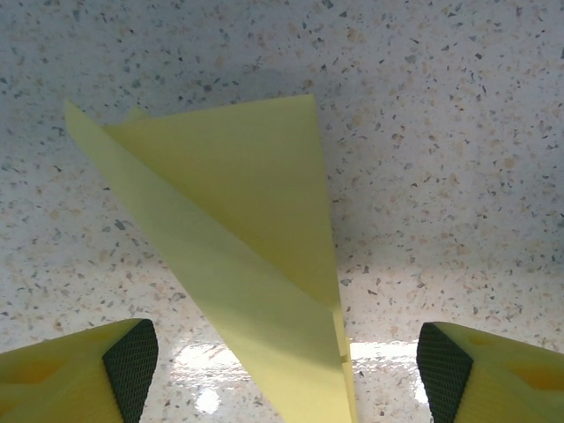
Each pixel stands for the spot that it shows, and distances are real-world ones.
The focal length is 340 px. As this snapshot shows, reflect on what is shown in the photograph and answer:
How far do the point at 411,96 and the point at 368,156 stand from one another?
1.17 inches

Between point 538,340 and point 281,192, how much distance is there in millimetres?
128

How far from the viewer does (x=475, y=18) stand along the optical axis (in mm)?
137

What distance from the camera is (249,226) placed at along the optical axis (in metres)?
0.138

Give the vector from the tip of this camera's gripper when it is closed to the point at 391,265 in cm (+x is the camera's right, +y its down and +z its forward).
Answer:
(4.5, -1.1, 5.1)

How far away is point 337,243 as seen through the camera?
0.472 ft

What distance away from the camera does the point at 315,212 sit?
140 mm

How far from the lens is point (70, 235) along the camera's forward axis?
0.143 meters

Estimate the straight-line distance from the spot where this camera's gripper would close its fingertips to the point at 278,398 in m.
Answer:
0.070

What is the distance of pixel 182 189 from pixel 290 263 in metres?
0.052

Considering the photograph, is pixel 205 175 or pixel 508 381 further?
pixel 205 175

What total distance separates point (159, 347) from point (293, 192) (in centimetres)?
8.8

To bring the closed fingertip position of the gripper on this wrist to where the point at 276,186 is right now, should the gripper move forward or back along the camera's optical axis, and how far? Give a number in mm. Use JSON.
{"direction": "forward", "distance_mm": 45}

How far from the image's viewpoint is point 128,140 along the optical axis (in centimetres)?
13.7

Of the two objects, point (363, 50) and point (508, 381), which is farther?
point (363, 50)

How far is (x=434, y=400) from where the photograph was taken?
0.274ft

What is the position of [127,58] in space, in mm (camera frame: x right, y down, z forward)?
(-63, -62, 138)

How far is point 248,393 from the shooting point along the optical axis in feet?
0.488

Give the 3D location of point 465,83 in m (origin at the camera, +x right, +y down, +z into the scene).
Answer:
(0.075, -0.052, 0.139)

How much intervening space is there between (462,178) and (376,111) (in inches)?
1.79

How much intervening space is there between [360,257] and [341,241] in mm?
11

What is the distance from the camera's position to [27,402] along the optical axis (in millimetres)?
55

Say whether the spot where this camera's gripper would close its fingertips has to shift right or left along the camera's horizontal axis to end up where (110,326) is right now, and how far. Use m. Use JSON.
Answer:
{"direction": "left", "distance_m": 0.043}

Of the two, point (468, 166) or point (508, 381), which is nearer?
point (508, 381)

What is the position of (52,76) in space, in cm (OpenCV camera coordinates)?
(-9.4, -5.5, 13.8)
